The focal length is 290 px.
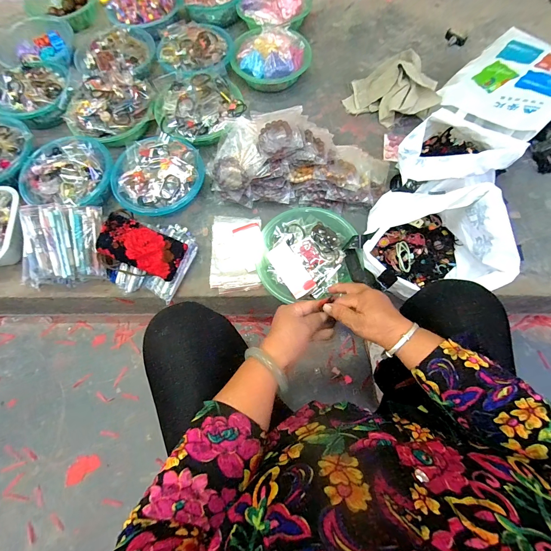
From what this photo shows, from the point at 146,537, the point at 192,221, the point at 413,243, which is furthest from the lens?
the point at 192,221

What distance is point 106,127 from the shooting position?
0.771 meters

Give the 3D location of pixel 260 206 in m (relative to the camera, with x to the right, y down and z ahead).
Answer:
(-0.039, -0.180, 0.769)

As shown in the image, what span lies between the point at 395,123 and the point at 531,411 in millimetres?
831

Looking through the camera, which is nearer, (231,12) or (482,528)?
(482,528)

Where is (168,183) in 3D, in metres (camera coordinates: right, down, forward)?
(-0.258, -0.221, 0.707)

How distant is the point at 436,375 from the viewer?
34.1 cm

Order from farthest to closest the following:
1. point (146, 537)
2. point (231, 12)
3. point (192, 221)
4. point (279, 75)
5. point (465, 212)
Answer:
point (231, 12) > point (279, 75) > point (192, 221) > point (465, 212) > point (146, 537)

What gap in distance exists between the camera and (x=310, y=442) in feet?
1.044

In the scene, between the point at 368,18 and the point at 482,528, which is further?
the point at 368,18

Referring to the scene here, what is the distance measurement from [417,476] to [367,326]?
0.180 meters

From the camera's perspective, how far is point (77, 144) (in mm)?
730

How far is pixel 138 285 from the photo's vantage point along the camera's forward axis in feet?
2.199

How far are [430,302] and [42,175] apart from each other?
0.891 metres

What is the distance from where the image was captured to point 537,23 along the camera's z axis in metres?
1.138

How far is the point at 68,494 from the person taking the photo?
2.423 feet

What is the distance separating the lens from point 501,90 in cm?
77.4

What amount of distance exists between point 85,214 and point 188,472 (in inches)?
24.31

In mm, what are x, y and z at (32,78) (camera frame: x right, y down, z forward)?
(-691, -558, 833)

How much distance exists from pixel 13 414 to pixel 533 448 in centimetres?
110.7

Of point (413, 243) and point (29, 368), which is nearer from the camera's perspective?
point (413, 243)

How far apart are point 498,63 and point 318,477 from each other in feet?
3.595

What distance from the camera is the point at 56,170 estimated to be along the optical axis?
716 mm
